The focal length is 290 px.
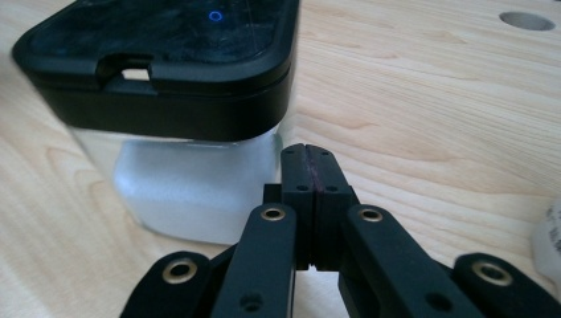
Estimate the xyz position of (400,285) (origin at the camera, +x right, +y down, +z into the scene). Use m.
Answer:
(0.021, 0.022, 0.050)

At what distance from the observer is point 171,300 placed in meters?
0.05

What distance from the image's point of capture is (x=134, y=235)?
0.13 meters

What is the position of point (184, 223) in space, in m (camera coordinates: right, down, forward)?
(-0.039, 0.026, 0.116)

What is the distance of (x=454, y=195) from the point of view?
0.483 feet

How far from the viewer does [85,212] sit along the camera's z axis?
14.0cm

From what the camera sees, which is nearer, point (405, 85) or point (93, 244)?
point (93, 244)

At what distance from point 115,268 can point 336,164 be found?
0.10 m

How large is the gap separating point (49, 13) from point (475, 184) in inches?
16.70

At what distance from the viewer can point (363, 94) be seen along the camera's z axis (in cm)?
20.7

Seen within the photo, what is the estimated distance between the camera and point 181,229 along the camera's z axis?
12.3 centimetres

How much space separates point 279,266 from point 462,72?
0.801 ft

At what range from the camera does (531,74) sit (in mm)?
225

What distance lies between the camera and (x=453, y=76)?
22.5 cm

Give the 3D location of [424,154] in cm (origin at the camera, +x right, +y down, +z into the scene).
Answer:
(8.4, -0.3, 16.7)

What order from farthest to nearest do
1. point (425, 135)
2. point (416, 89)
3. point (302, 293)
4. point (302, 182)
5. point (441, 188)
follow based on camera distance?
1. point (416, 89)
2. point (425, 135)
3. point (441, 188)
4. point (302, 293)
5. point (302, 182)

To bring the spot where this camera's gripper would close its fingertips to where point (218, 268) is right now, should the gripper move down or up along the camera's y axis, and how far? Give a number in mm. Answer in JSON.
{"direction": "down", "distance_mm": 17}

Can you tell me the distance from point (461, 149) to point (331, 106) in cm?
8.3

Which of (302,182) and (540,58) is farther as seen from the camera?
(540,58)

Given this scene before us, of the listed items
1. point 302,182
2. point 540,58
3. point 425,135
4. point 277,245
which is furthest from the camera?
point 540,58

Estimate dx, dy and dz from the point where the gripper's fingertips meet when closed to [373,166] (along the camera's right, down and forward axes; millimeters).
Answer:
(44, -2, 48)

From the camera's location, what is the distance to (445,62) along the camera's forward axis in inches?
9.38

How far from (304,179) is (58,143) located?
0.17 meters

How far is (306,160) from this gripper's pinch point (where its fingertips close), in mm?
18

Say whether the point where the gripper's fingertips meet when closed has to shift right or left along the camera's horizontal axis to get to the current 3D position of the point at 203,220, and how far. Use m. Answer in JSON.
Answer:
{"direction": "left", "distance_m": 0.036}

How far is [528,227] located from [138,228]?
0.18 m
